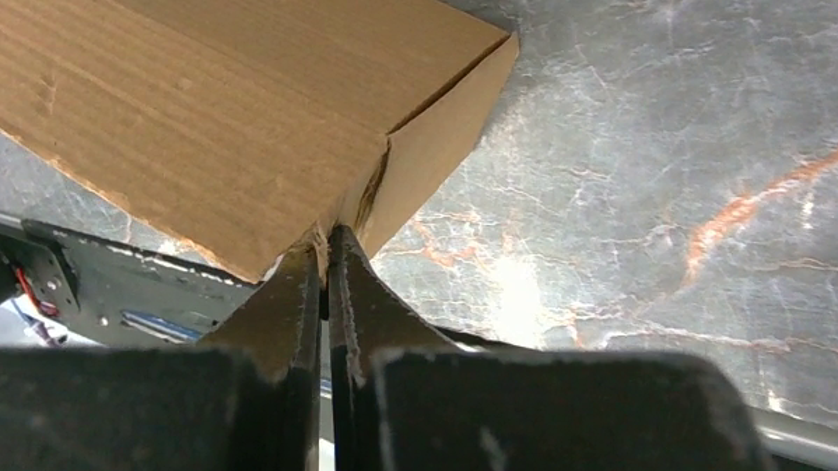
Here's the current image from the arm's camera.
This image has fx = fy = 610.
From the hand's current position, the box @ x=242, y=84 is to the left.
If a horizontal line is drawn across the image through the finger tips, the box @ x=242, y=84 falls above it.
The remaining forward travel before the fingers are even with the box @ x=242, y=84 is 3.2 centimetres.
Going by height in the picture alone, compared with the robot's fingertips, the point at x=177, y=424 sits lower.
